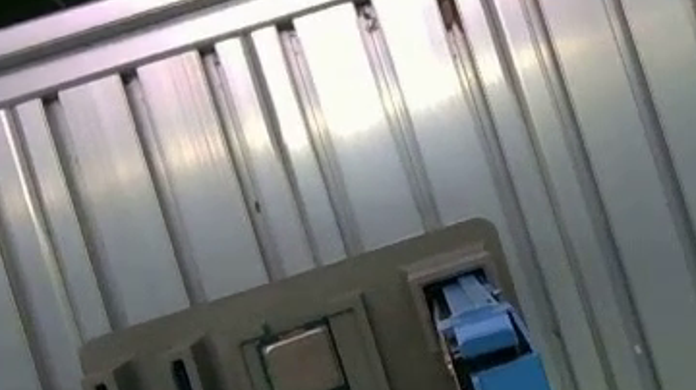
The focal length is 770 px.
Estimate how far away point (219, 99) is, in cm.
38.4
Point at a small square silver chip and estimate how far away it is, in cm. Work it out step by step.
Location: (298, 365)
Endpoints: (270, 378), (337, 355)
Size in the image = √((337 − 270)² + (378 − 355)²) = 71 px
Physical size ≈ 3.3 cm
Distance from the camera = focal length × physical size ÷ size in the image = 770 × 3.3 ÷ 71 = 35.8 cm
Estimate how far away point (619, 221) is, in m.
0.383
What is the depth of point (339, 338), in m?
0.360
